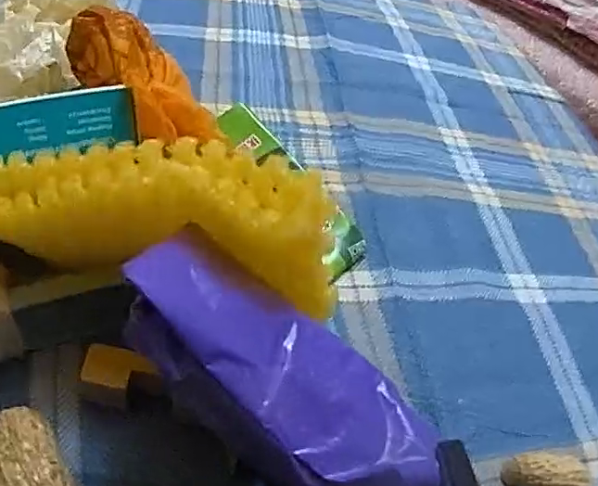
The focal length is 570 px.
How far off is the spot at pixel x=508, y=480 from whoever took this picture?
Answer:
13.5 centimetres
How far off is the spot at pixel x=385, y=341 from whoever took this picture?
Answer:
16.0 centimetres
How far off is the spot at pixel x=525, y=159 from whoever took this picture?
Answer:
25.0 centimetres
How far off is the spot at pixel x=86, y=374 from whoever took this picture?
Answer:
12.2 centimetres
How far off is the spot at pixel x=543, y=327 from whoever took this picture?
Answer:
17.9 centimetres
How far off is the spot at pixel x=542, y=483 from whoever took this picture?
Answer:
13.1 centimetres
